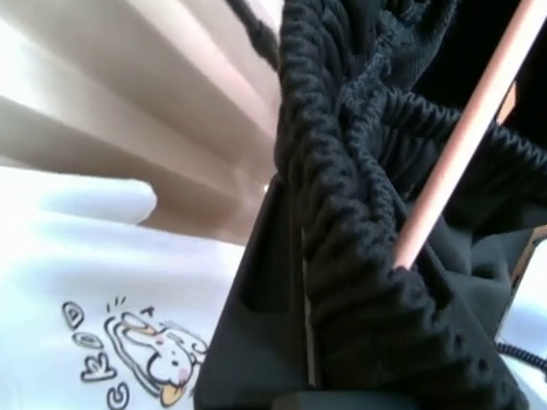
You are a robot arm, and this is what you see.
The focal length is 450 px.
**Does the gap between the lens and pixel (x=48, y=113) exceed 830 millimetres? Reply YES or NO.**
NO

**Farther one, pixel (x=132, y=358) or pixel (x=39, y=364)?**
Pixel (x=132, y=358)

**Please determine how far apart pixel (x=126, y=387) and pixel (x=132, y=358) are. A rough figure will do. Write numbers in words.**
Thirty-seven millimetres

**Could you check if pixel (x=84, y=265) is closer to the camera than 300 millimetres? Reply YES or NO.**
NO

